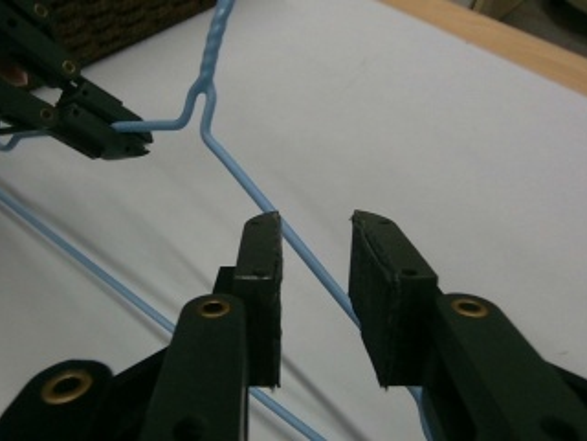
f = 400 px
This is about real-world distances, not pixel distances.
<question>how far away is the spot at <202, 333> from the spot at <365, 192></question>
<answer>~21.6 centimetres</answer>
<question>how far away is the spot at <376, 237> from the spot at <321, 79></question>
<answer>~27.3 centimetres</answer>
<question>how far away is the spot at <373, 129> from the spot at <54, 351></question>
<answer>~25.1 centimetres</answer>
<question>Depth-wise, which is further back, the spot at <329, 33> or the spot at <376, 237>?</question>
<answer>the spot at <329, 33></answer>
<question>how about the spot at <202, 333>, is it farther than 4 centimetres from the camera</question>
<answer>yes</answer>
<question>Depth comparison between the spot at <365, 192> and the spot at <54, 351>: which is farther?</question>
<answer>the spot at <365, 192></answer>
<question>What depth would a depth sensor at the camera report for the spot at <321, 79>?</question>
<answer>~33.5 centimetres</answer>
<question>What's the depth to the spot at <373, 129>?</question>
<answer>~30.2 centimetres</answer>
